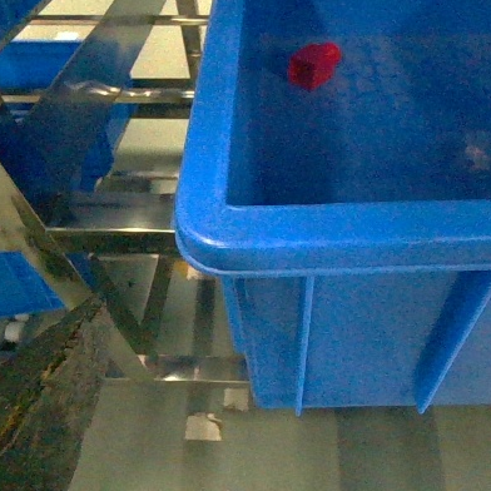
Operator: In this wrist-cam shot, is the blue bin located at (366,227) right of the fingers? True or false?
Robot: True
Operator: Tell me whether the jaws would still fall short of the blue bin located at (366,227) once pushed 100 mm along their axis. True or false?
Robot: False
